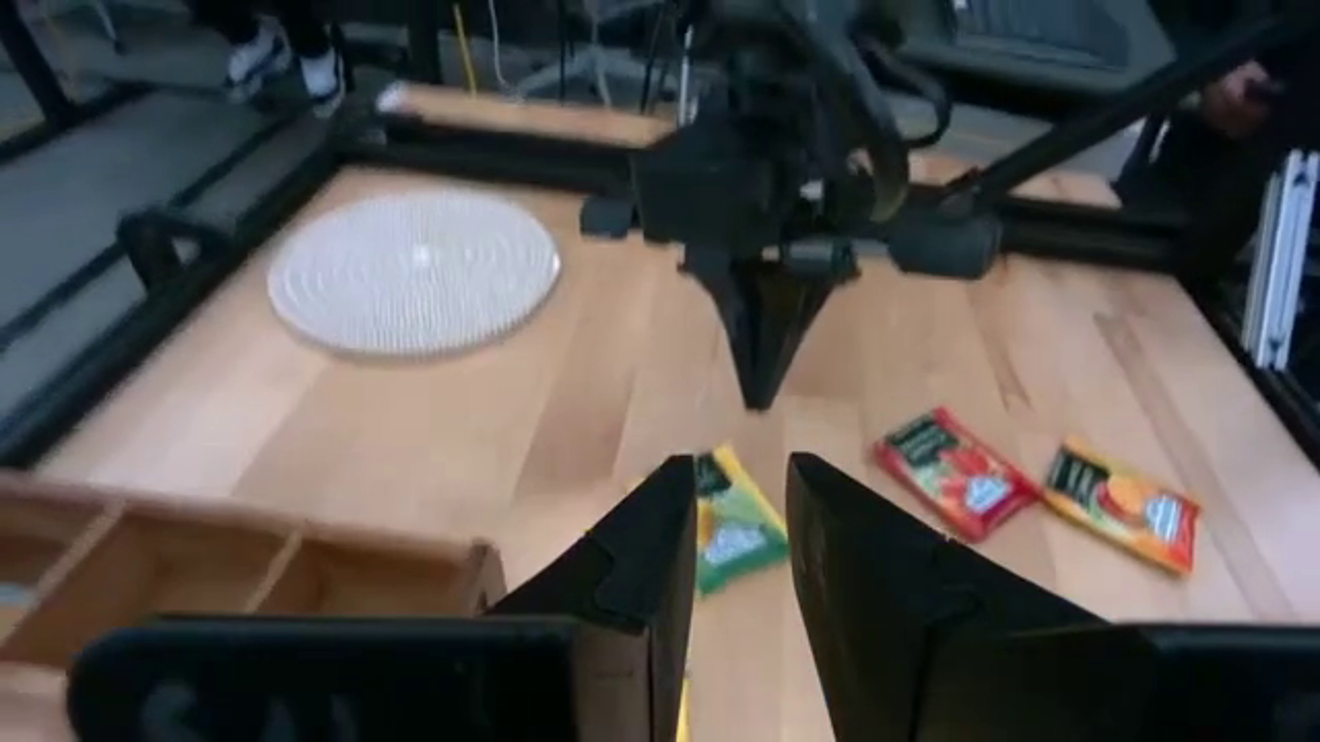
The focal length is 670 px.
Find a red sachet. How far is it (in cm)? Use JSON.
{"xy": [933, 454], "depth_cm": 38.6}
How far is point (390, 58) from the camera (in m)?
2.510
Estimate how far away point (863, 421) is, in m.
0.407
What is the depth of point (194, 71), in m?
2.474
